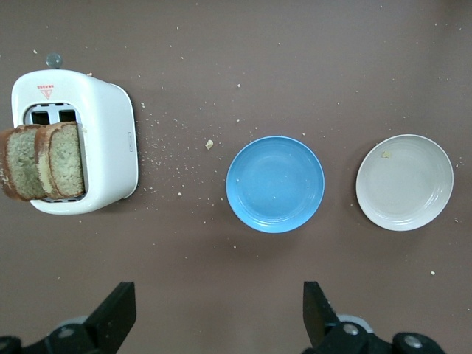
For alignment with the blue plate @ (x=274, y=178), how should the TCP move across and up or down in its own frame (millimeters)? No need to be exact. Answer: right: 84 millimetres, up: 28 millimetres
How far does the TCP still need to travel forward to reach the level of the blue plate @ (x=274, y=178) (millimeters)? No need to be exact. Answer: 427 millimetres
